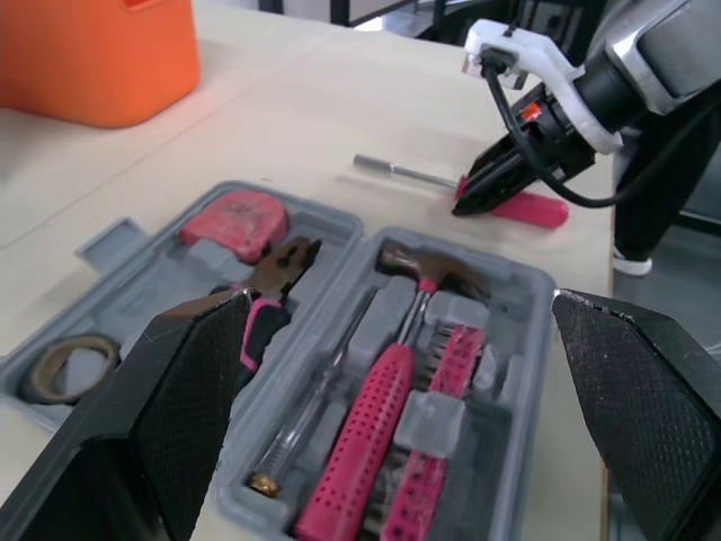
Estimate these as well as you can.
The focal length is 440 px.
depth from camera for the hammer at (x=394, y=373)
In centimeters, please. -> 22.5 cm
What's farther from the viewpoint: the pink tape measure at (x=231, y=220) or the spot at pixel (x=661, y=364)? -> the pink tape measure at (x=231, y=220)
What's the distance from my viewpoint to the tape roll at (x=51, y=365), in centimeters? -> 22.5 cm
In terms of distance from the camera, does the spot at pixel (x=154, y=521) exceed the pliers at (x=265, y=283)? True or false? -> false
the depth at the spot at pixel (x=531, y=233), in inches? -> 13.4 in
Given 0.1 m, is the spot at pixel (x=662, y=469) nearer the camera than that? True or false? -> true
